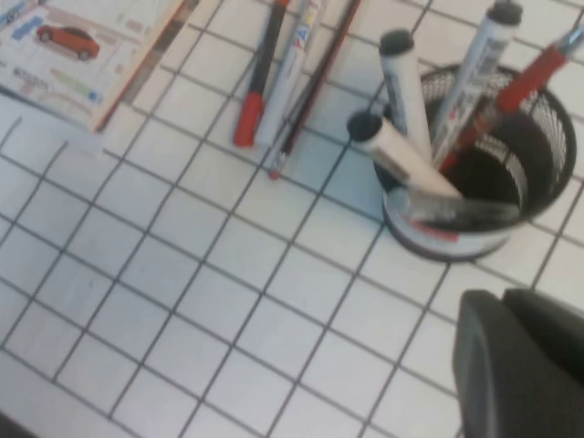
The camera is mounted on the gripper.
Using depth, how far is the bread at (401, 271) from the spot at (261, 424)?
I can't spot any bread.
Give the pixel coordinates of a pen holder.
(547, 137)
